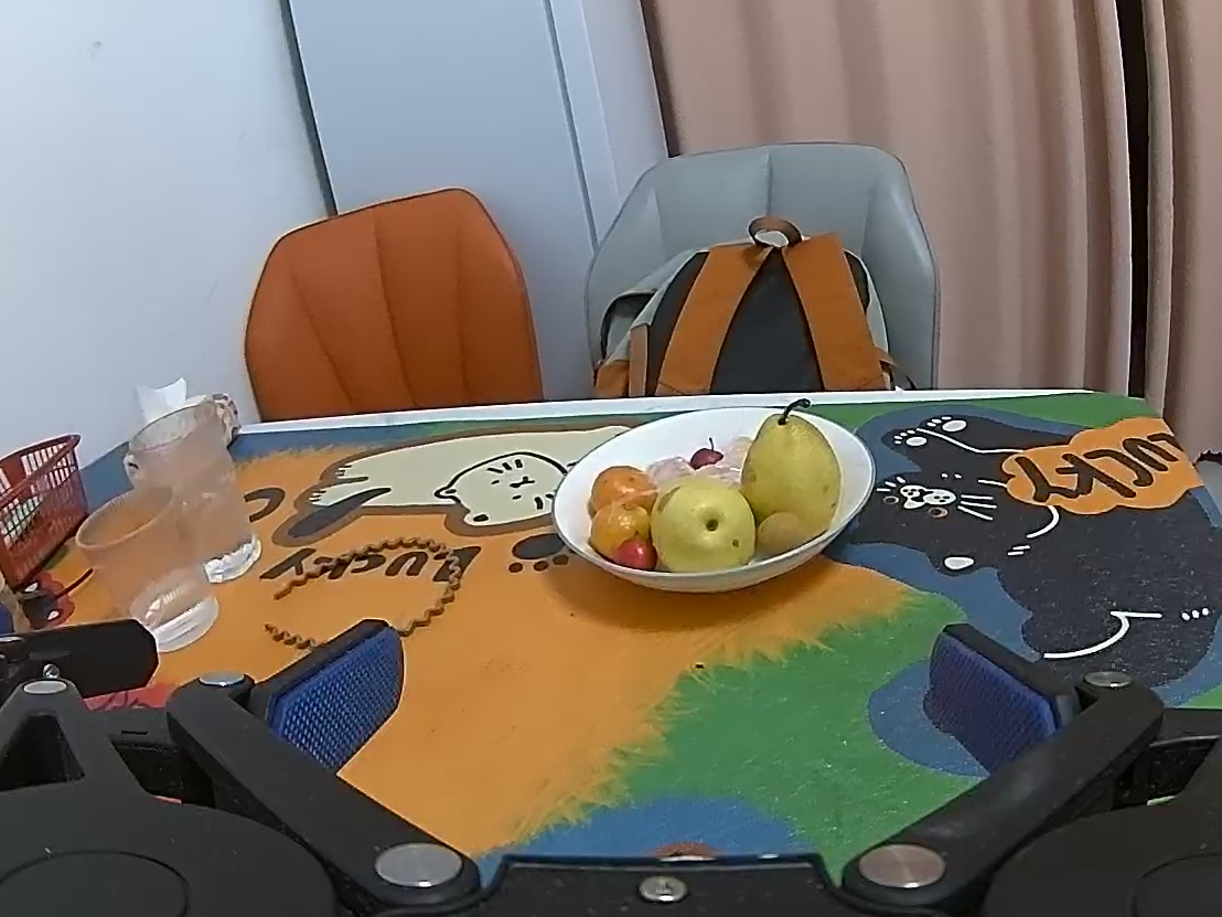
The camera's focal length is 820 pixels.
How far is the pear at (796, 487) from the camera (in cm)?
48.7
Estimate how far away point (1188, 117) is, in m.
1.34
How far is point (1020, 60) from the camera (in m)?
1.44
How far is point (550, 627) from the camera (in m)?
0.48
